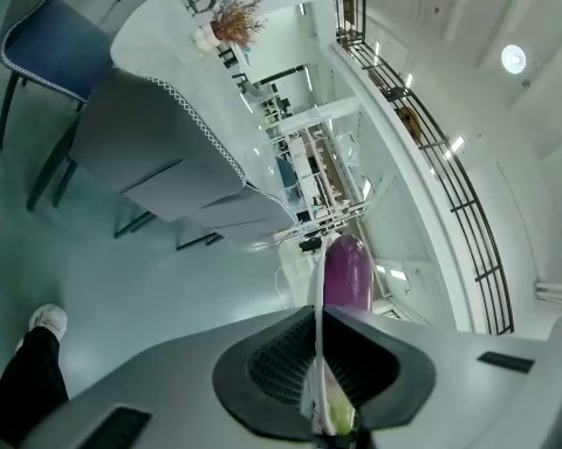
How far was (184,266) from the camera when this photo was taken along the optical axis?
124.0 cm

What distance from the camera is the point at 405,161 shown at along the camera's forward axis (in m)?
2.611

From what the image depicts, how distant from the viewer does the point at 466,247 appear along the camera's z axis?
214.3 cm

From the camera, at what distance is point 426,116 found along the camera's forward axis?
2763mm

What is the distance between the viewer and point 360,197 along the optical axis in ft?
9.482

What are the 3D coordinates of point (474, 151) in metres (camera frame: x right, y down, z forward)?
(5.667, -2.243, 3.126)

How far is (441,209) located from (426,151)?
55.03 inches

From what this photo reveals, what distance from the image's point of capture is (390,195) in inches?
155.01

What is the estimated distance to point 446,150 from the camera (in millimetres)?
2590

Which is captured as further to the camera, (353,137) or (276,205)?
(353,137)

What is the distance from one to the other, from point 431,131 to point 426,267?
120.86 inches

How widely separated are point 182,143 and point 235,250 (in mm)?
1763

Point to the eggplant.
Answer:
(347, 271)

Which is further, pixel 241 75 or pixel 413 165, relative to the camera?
pixel 413 165

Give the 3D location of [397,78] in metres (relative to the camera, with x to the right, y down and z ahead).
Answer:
(2.834, -3.840, 3.134)

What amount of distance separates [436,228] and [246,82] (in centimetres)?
366.8

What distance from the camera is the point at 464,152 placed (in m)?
3.579

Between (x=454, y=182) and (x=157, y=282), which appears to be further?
(x=454, y=182)
